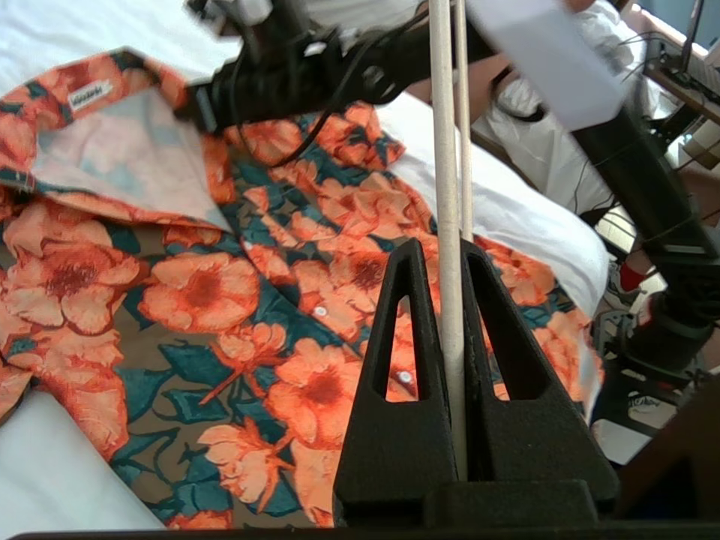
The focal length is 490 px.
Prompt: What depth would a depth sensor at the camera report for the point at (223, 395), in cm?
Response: 40.1

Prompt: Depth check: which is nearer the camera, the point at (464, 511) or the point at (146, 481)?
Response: point at (464, 511)

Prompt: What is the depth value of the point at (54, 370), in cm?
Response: 36.2

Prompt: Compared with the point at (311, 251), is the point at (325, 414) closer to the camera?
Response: Yes.

